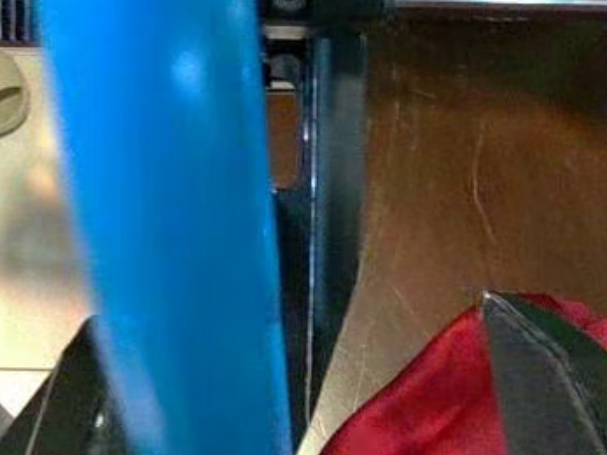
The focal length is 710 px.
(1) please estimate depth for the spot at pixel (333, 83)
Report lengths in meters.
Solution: Roughly 0.11 m from the viewpoint.
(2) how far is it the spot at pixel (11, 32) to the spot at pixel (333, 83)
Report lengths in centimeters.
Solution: It comes to 6 cm.
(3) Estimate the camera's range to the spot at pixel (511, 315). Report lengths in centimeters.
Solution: It's about 10 cm away.
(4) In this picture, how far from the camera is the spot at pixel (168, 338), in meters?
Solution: That's 0.06 m.
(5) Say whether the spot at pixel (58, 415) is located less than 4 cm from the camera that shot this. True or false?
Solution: false
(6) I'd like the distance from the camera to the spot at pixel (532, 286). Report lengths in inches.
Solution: About 13 in.
